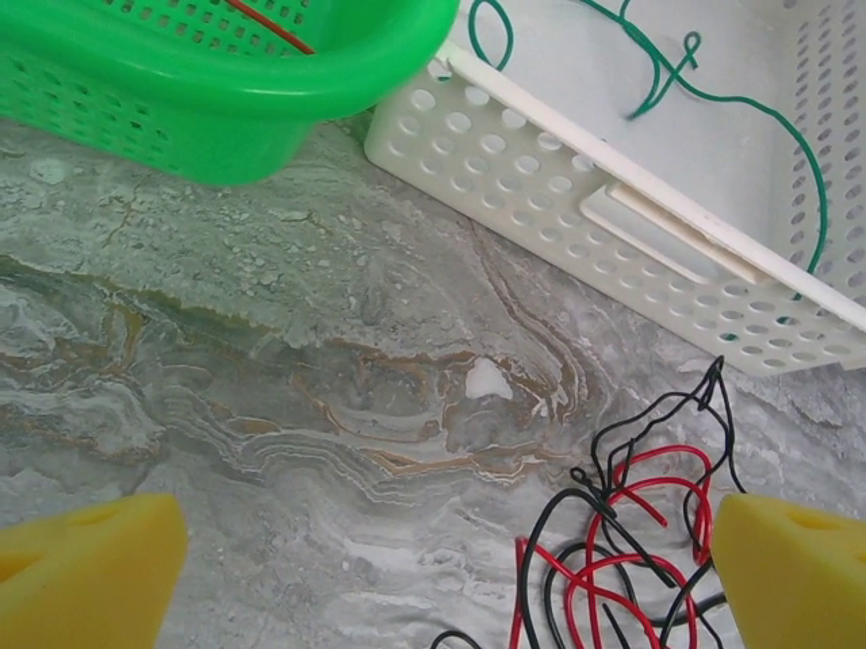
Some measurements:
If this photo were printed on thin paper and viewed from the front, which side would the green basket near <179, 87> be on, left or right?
left
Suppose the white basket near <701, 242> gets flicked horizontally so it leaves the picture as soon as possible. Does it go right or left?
right
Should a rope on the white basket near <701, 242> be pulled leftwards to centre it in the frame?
yes
